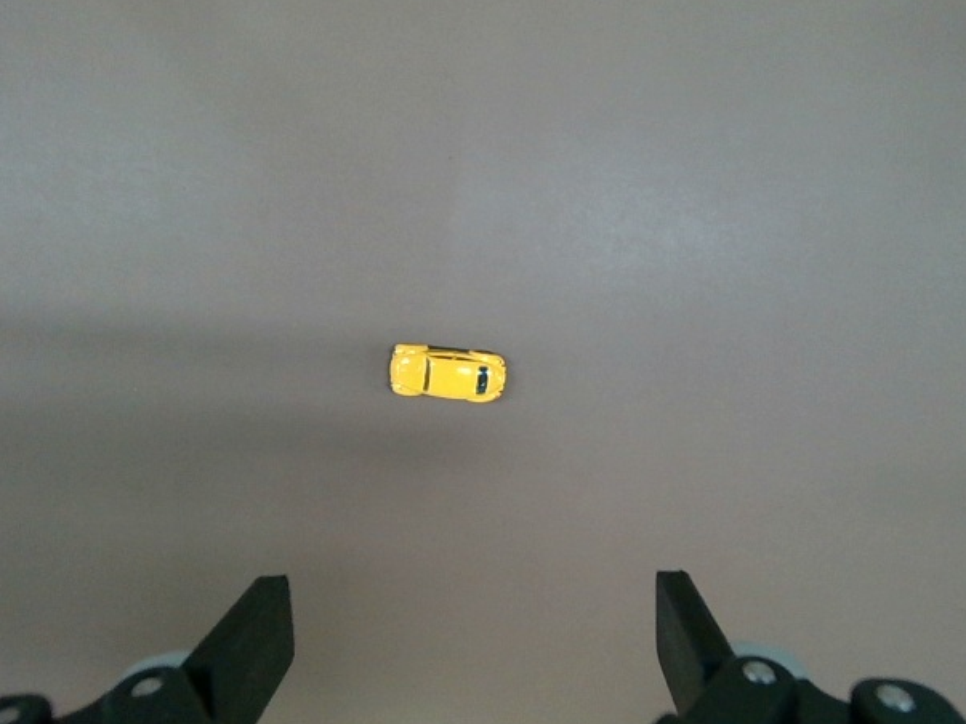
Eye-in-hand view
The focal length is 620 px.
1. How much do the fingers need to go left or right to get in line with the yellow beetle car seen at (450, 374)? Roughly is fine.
43 mm left
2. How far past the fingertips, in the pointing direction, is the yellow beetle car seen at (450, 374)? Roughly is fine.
Around 389 mm
